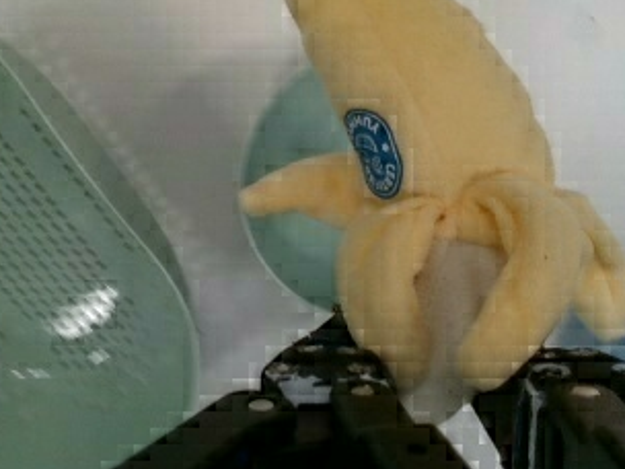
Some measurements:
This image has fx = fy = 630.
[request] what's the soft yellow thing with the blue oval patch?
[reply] It's a plush toy banana, partly peeled.
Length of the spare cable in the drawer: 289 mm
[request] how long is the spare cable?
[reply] 289 mm
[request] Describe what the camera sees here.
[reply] A plush peeled banana is at a black gripper above a white surface, with a round pale green item behind it and a perforated green container on the left.
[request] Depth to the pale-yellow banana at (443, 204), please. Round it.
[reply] 15 centimetres
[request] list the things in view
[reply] plush banana, perforated green container, round pale green item, black gripper fingers
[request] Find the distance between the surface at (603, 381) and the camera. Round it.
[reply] 13 centimetres
